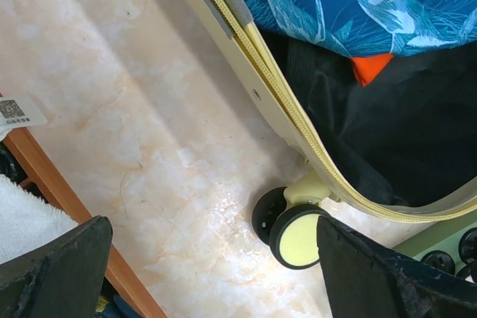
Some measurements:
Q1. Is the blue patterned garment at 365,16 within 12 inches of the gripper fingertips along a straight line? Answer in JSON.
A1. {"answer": true}

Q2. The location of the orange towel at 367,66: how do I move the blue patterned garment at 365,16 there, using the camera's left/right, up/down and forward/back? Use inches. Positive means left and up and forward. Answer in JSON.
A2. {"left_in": -0.7, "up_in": -0.9, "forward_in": 1.6}

